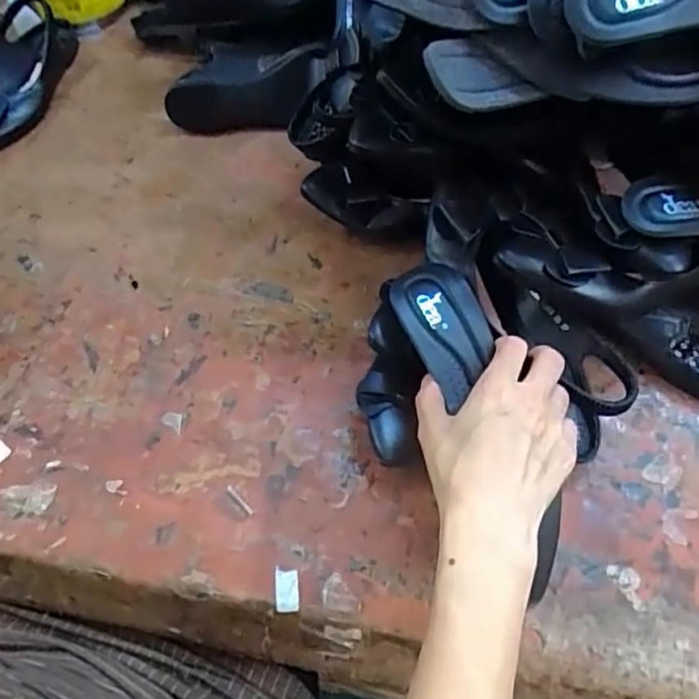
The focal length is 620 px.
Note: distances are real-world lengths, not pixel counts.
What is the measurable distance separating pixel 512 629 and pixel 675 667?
0.158 meters

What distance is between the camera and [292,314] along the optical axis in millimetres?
559

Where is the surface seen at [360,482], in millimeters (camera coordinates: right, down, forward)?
(9, 98, 466)

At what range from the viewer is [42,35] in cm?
76.2

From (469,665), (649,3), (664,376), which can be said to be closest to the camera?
(469,665)

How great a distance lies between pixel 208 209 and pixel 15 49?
0.388 meters

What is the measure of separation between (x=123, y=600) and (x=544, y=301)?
37.9 centimetres

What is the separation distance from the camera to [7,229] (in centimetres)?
63.1

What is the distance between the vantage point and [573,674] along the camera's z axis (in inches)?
15.63

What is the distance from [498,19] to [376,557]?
1.211 ft

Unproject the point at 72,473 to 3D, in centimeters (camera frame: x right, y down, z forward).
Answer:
(-21.1, 9.4, 48.4)

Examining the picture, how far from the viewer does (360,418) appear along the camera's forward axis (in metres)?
0.492

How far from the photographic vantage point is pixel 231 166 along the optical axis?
67.3 cm

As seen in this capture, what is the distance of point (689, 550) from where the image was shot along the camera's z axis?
1.407 feet

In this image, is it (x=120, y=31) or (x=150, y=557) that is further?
(x=120, y=31)

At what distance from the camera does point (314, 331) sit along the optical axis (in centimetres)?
54.5

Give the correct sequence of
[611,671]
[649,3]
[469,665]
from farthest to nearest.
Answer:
[611,671] > [649,3] > [469,665]

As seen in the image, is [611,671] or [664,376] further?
[664,376]

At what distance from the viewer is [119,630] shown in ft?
1.554

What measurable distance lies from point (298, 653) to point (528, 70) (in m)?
0.424

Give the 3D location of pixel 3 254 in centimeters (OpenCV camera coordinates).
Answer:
(-33.9, -9.4, 61.1)

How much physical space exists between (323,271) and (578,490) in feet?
0.948

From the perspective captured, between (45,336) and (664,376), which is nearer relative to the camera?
(664,376)
